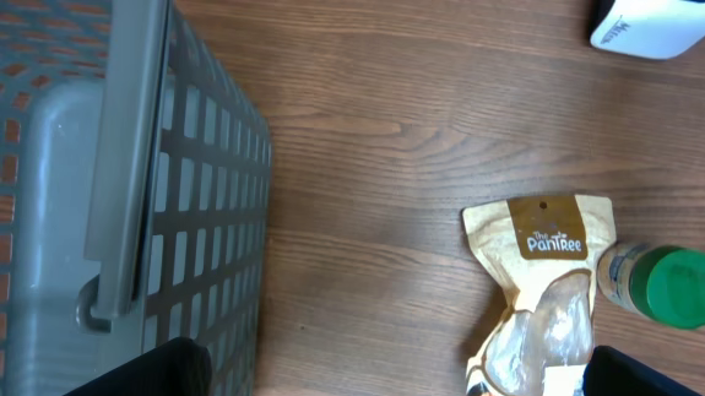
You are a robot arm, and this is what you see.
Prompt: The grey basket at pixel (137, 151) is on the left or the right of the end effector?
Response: Left.

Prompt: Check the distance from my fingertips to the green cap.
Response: 32.4 centimeters.

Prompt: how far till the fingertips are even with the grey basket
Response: 5.8 centimeters.

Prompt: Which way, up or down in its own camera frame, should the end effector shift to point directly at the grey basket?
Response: Up.

